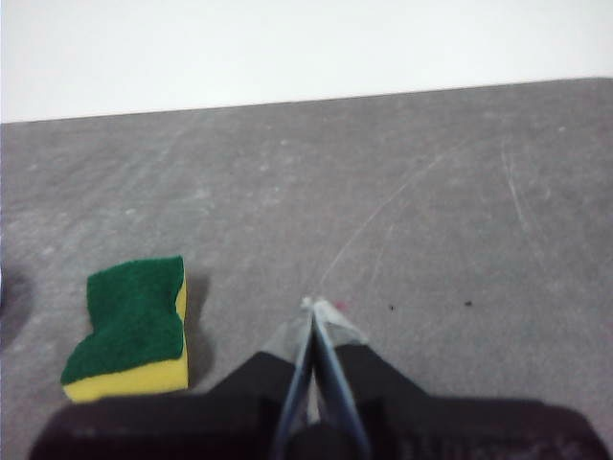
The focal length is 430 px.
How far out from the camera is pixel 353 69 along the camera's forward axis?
27.95 inches

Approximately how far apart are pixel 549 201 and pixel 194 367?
0.338m

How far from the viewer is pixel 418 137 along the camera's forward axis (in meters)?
0.558

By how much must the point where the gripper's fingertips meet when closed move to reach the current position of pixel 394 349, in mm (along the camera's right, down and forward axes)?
(51, 50, 140)

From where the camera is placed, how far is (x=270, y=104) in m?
0.739

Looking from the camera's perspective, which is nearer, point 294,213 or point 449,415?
point 449,415

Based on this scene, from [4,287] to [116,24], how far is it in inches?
19.66

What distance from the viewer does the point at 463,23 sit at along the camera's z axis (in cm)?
66.9

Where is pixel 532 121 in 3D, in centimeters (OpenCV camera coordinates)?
(28.5, -14.1, 56.7)

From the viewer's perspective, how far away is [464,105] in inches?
25.43

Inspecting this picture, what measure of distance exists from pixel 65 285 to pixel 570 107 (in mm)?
642

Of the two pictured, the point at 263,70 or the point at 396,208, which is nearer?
the point at 396,208

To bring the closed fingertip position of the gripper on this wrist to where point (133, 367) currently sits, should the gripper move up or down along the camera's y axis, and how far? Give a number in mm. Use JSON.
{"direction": "down", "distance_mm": 52}

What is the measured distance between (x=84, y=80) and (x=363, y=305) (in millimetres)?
680

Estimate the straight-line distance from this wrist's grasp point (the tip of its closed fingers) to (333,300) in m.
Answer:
0.185

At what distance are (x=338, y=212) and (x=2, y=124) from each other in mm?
719

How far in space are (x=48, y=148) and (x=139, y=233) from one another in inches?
13.71

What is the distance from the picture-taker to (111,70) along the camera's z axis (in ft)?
2.391

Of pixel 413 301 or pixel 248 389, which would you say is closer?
pixel 248 389

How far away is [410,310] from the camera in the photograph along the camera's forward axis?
0.300m

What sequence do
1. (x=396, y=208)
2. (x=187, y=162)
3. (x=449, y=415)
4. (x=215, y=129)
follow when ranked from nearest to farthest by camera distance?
1. (x=449, y=415)
2. (x=396, y=208)
3. (x=187, y=162)
4. (x=215, y=129)

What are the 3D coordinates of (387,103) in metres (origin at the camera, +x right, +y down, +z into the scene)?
(0.116, -0.199, 0.687)

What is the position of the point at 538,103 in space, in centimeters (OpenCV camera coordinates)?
(32.5, -18.2, 62.8)

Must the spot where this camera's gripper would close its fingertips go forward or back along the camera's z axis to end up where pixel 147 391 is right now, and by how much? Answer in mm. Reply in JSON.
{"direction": "forward", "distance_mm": 115}

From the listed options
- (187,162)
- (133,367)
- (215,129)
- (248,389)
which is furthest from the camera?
(215,129)

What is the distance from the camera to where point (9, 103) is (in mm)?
766

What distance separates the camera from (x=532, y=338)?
27.1 cm
